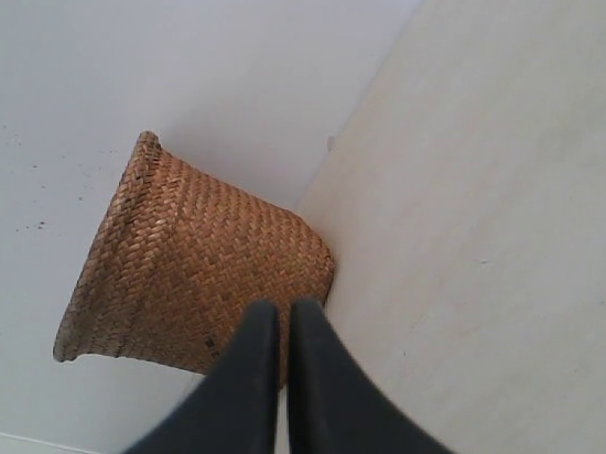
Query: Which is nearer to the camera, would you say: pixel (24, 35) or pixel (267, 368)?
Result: pixel (267, 368)
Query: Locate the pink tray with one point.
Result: No pink tray in view
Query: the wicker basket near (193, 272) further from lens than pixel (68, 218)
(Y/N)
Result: N
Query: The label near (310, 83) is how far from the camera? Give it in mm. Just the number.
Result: Not found
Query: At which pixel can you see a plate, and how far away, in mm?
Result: Not in view
